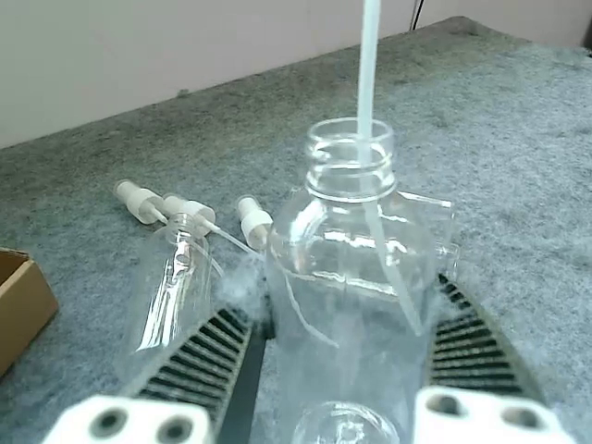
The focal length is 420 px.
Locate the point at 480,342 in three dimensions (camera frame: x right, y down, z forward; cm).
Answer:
(4.0, 2.6, 9.0)

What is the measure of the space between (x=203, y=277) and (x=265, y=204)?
0.082 metres

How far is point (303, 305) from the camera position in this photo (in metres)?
0.105

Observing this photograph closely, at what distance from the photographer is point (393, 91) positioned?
1.563ft

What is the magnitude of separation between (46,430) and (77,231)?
148 mm

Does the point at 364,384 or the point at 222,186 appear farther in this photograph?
the point at 222,186

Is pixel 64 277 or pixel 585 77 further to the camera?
pixel 585 77

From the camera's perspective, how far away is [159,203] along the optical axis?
30.7 cm

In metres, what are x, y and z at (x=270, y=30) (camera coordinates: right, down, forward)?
(-0.031, -0.232, 0.507)

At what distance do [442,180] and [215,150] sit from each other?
0.203 metres

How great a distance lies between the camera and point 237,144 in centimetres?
39.5

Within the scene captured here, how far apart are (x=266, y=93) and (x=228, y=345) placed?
415 mm

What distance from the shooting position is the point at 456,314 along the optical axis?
0.099 metres

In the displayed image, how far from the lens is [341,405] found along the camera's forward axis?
0.115 meters

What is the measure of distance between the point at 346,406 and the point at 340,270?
41mm

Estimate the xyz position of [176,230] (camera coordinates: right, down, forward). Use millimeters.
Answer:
(-86, 7, 300)

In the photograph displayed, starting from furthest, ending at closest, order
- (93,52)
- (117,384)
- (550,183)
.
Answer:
(93,52) > (550,183) > (117,384)

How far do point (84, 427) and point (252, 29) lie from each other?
49.5 cm

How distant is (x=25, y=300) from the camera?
22.6cm

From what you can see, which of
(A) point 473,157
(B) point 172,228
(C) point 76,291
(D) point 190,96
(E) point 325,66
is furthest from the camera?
(E) point 325,66

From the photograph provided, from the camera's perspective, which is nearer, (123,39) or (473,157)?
(473,157)

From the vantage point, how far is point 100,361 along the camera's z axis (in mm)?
228

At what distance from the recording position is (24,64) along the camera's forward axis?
37.8 centimetres
